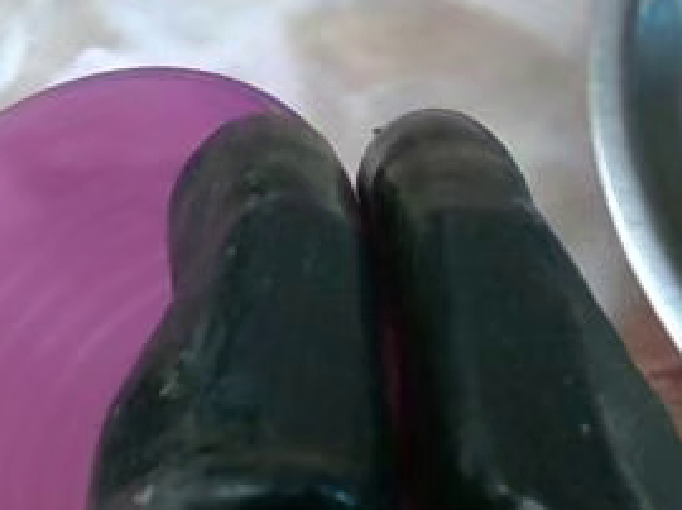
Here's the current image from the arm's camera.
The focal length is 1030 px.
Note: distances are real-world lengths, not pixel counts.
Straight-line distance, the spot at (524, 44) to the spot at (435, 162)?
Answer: 12.7 cm
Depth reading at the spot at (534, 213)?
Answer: 8.4 cm
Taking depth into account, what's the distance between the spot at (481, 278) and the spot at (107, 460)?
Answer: 2.9 cm
